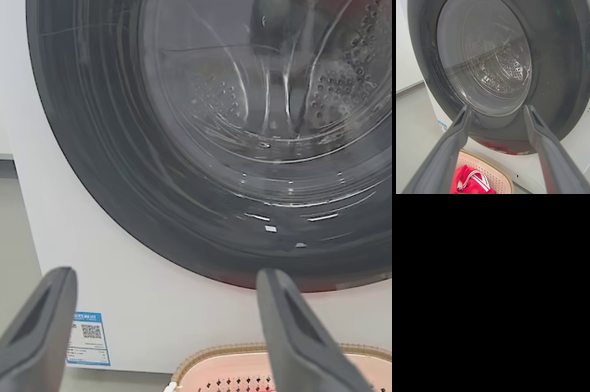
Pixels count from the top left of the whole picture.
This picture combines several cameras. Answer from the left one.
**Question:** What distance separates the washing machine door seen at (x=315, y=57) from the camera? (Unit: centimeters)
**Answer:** The washing machine door seen at (x=315, y=57) sits about 43.4 centimeters away.

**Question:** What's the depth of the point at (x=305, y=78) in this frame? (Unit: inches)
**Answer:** The camera is 17.5 inches from the point at (x=305, y=78).

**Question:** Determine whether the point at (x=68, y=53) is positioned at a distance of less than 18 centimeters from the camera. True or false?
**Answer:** False

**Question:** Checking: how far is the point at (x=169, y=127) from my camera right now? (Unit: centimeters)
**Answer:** The depth is 46.7 centimeters.

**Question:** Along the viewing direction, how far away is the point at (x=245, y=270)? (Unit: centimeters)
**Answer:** Approximately 47.1 centimeters.

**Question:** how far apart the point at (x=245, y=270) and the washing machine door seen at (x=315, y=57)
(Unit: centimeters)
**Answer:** Roughly 22.0 centimeters in a straight line.

